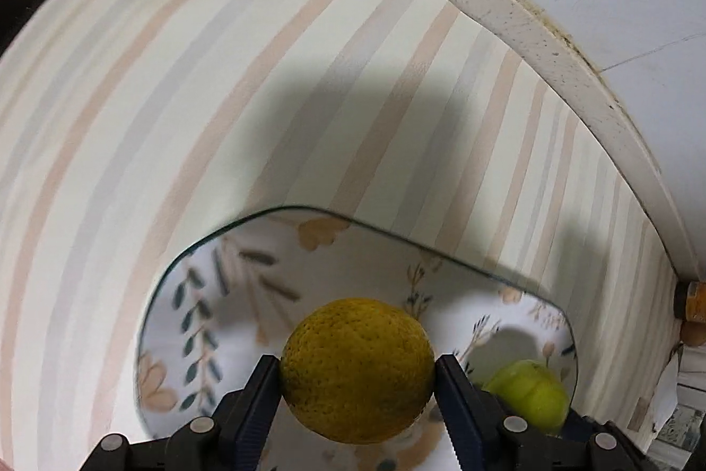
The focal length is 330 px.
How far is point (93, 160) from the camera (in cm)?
12.4
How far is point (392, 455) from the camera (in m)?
0.175
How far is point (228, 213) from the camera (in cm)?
15.0
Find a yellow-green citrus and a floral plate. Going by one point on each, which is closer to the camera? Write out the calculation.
Yellow-green citrus: at (357, 369), depth: about 9.6 cm
Floral plate: at (184, 318), depth: about 12.9 cm
Comparison: 9.6 < 12.9
Closer to the camera: yellow-green citrus
